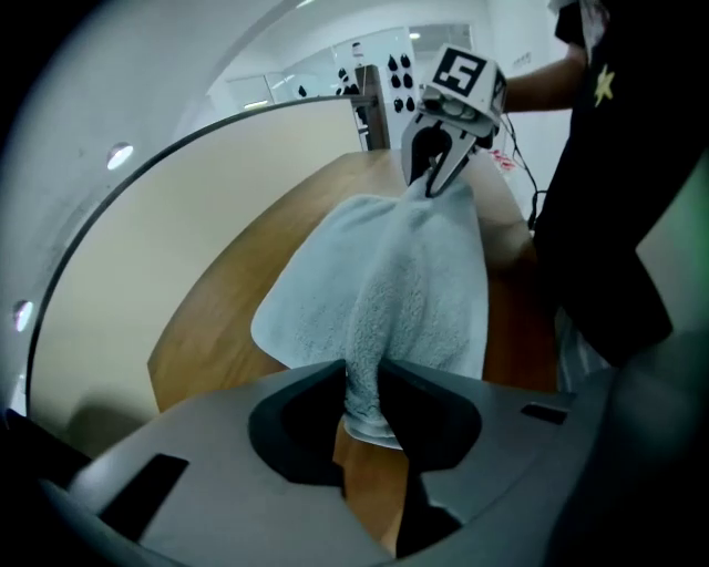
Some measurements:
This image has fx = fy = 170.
Who's farther from the camera here, the spot at pixel (341, 281) or the spot at pixel (226, 315)? Answer: the spot at pixel (226, 315)
Who's farther from the camera here, the spot at pixel (507, 237) or the spot at pixel (252, 275)? Answer: the spot at pixel (252, 275)
Who's farther from the camera here, the spot at pixel (492, 342) or the spot at pixel (259, 259)? Answer: the spot at pixel (259, 259)
Quick check: how far is the spot at pixel (507, 237) from the spot at pixel (341, 281)? Answer: 9.6in
What's the camera's distance to the spot at pixel (497, 229)? Answer: 8.0in
